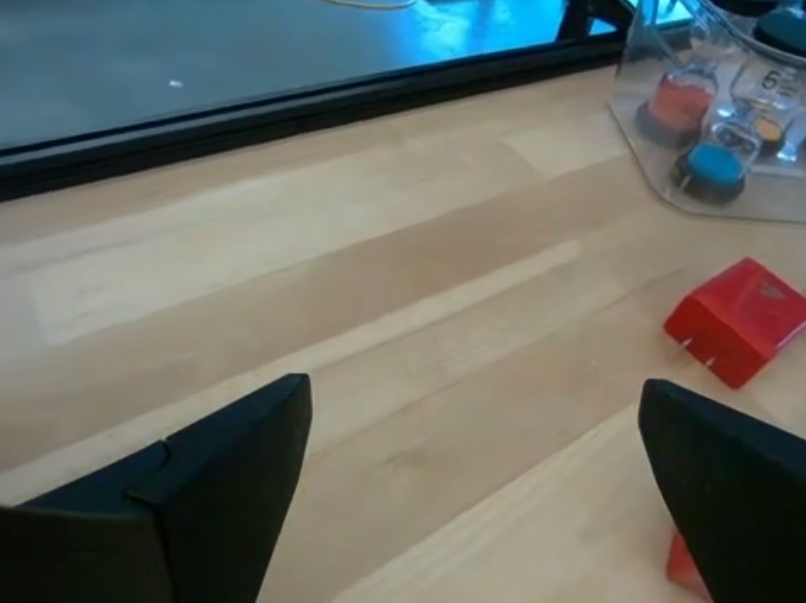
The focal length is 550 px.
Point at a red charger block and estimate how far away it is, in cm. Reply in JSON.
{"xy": [746, 313], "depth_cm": 25.8}
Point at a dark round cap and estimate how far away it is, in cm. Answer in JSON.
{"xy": [791, 34], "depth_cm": 30.0}
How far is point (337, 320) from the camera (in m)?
0.25
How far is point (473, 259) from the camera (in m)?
0.29
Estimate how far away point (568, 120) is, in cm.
39.4
